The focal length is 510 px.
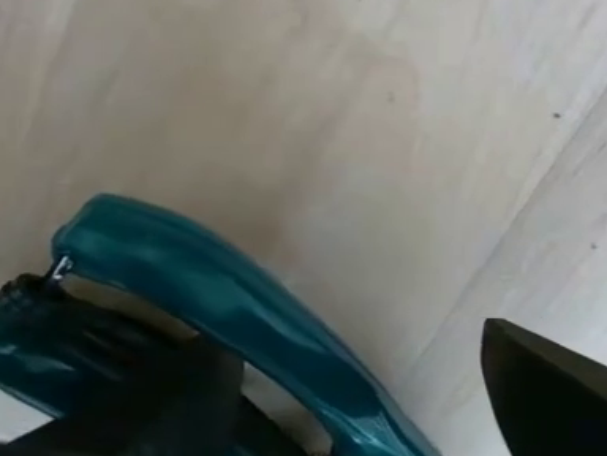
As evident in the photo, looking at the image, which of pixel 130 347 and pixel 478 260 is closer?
pixel 130 347

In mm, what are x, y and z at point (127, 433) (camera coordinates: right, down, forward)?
(-21, 25, 60)

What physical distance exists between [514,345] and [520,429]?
1.4 centimetres

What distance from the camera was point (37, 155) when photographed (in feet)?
0.266

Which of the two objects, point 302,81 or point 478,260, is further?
point 478,260

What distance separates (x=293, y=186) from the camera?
3.61 inches

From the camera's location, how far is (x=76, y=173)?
0.274ft

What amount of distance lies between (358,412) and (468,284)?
0.123ft

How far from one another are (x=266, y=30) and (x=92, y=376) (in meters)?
0.061

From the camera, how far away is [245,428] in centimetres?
9.9

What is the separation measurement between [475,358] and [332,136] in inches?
2.49

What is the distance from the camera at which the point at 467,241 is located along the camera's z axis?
10.4 cm

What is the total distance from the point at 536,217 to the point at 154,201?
7.6 cm

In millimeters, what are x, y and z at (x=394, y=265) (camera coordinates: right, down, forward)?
(18, 8, 102)

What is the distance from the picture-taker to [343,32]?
84mm

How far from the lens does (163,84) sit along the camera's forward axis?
3.20 inches

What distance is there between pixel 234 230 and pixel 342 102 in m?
0.029

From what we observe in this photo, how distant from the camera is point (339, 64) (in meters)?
0.086

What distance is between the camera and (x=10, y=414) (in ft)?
0.318

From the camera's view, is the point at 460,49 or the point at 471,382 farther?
the point at 471,382

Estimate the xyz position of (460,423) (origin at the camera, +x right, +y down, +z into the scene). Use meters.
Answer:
(0.039, 0.048, 0.123)
